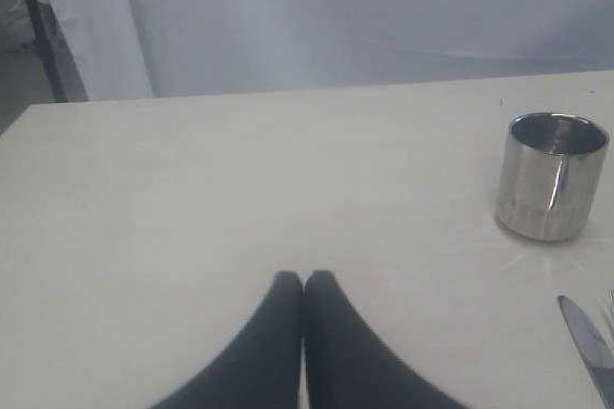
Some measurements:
Input: Estimate the physical length of the steel cup from the picture.
Output: 0.10 metres
Input: Where along the depth axis is the steel cup, counting from the camera?
Output: 0.38 metres
